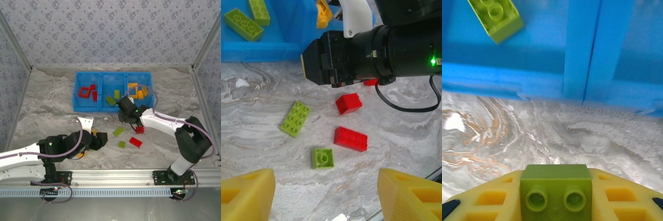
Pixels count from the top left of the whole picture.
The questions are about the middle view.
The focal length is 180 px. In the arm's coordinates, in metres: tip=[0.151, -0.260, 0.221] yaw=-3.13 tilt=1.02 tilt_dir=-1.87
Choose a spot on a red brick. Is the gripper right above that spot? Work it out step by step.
Red brick: pixel (350, 138)
Where the gripper would land: (261, 197)
Gap right in the picture ≈ 0.141 m
Gap up in the picture ≈ 0.102 m
Picture right, in the arm's axes = (cos(yaw), sin(yaw)) = (cos(-3.13), sin(-3.13)) = (-1.000, -0.012)
Picture up, in the arm's axes = (-sin(yaw), cos(yaw)) = (0.012, -1.000)
Move = gap right × picture right + gap up × picture up = 0.141 × (-1.000, -0.012) + 0.102 × (0.012, -1.000) = (-0.140, -0.104) m
Goal = tip + move = (0.151, -0.260) + (-0.140, -0.104) = (0.011, -0.364) m
Length of the move = √((-0.140)² + (-0.104)²) = 0.174 m
Lined up (within 0.02 m)? 0.174 ≥ 0.02, so no
